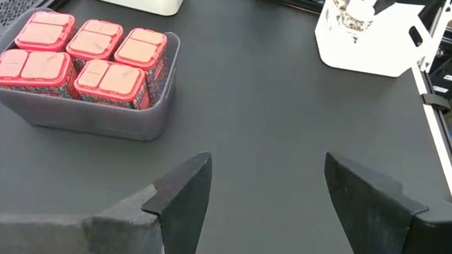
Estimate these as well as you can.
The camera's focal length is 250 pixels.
If the photo were mistakenly rotated 180 degrees and then flipped left-to-right, which side of centre would the white lid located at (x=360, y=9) be on, right or left?
right
If the left and right halves of the photo were swapped, would the white lid end up in the right half?
no
